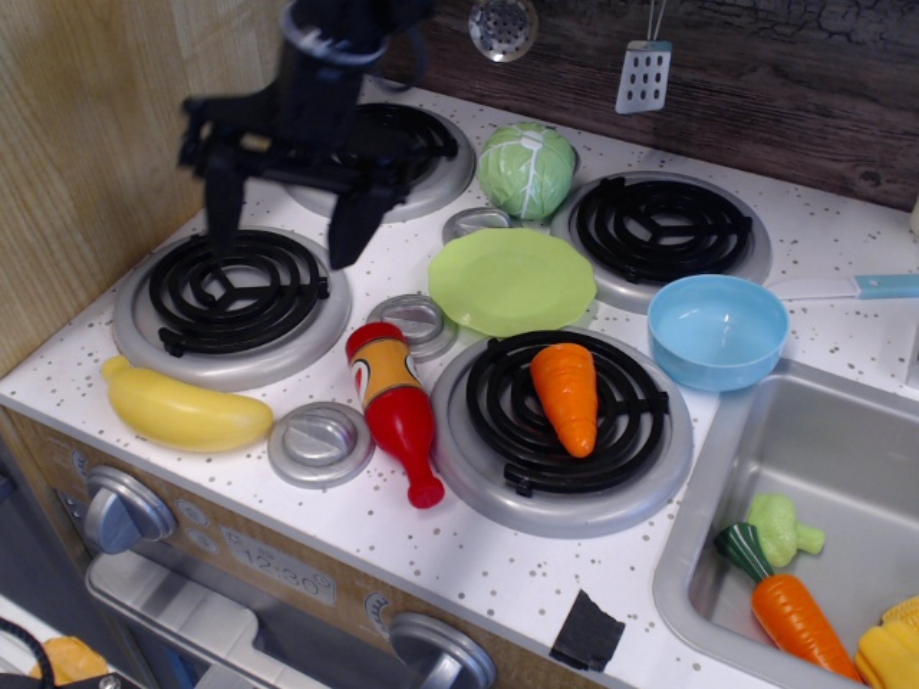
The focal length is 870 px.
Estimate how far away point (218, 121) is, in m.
0.348
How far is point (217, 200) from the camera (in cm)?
36.8
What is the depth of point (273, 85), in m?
0.376
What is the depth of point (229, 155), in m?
0.358
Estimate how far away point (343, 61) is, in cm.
32.3
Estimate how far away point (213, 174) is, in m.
0.358
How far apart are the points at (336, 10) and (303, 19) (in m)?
0.017
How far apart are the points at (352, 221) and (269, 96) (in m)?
0.064
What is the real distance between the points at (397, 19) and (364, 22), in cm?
1.2
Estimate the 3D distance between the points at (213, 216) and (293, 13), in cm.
9.4
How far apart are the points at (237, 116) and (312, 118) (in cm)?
3.1
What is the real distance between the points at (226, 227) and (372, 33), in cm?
10.8
